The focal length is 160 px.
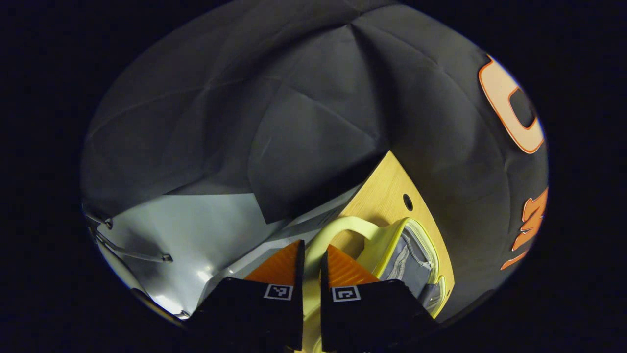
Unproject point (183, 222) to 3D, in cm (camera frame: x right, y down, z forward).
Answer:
(-65.1, 24.6, 55.9)

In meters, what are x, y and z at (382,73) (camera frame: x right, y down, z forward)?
(0.192, -0.334, 0.307)

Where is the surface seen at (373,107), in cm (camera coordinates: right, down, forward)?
(18.5, -25.0, 40.9)

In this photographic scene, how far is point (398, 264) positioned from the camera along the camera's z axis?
190mm

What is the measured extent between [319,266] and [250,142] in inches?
20.25

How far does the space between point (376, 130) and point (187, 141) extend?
60.2cm

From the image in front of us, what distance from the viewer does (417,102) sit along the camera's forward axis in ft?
1.011

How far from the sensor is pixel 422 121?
0.334 m

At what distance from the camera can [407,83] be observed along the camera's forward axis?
28.5 cm

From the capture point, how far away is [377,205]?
0.277 meters

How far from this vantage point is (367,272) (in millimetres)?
87

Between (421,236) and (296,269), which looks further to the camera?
(421,236)

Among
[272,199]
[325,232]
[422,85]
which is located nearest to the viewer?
[325,232]

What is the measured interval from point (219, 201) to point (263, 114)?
57.5cm

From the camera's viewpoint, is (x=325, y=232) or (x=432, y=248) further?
(x=432, y=248)

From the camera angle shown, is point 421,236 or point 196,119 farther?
point 196,119

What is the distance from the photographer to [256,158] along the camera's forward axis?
0.573 meters

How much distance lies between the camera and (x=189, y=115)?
0.279m

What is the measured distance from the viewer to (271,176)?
634 mm

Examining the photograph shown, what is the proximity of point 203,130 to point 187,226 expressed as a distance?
0.567 meters

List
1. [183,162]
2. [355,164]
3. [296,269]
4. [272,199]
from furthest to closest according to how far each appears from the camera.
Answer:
[272,199] → [355,164] → [183,162] → [296,269]

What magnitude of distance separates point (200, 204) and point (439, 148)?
1.040 m

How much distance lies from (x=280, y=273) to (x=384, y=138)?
1.713 ft
